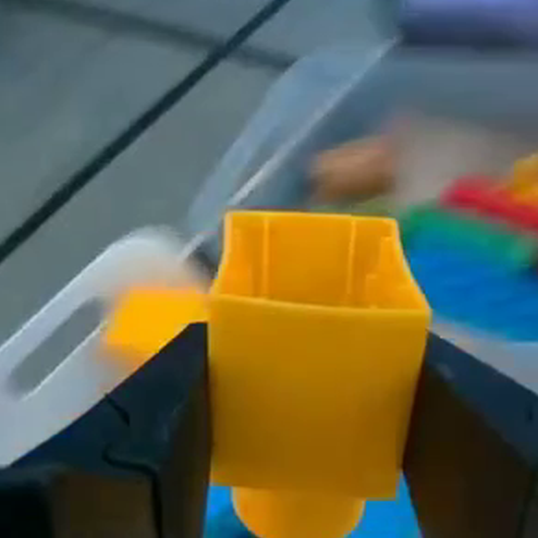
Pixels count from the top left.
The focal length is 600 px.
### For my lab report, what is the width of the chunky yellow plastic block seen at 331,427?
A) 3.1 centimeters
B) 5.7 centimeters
A

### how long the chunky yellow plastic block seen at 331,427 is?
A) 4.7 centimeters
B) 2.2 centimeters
A

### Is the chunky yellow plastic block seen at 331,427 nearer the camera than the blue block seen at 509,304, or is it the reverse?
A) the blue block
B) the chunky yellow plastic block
B

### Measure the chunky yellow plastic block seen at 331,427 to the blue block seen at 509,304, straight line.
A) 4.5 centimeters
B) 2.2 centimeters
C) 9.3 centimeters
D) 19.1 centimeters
D

